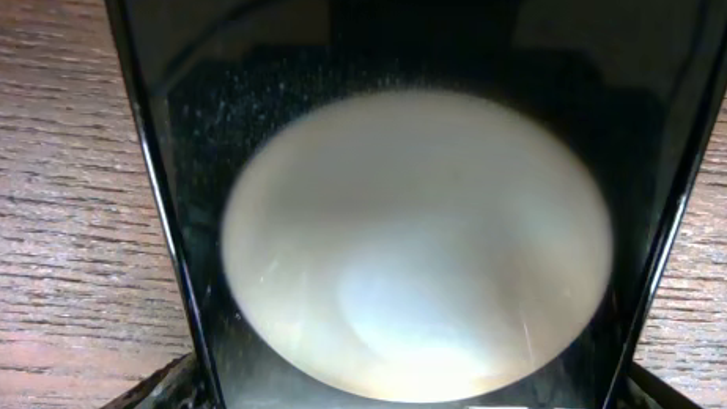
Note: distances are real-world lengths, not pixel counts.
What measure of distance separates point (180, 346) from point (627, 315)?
0.259ft

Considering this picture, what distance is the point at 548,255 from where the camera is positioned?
71 mm

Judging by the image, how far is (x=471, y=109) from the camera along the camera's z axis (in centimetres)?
6.3

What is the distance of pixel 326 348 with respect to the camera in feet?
0.27

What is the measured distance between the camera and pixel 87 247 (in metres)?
0.09

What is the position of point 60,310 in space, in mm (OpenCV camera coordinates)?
(-54, 19, 97)

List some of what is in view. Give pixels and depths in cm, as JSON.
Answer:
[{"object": "phone", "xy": [419, 14], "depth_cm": 5.9}]

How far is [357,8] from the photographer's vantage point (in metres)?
0.06

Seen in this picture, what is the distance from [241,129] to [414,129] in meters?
0.02

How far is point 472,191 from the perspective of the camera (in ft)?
0.22

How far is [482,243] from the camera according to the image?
7.0 centimetres

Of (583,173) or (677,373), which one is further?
(677,373)

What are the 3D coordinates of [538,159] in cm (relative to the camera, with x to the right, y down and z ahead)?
(2.3, -0.6, 6.4)

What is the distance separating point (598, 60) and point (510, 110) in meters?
0.01

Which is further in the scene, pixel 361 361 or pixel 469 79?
pixel 361 361

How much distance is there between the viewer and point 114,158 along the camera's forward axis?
0.08m

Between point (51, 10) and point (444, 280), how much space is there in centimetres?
6.3
